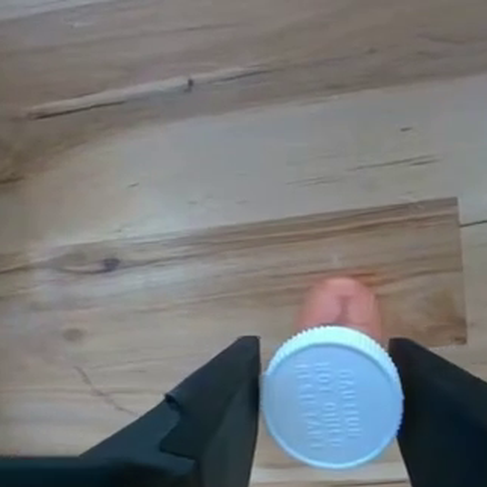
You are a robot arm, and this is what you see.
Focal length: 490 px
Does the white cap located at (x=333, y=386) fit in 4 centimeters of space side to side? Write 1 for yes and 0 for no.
1
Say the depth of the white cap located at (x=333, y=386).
8.8 centimeters
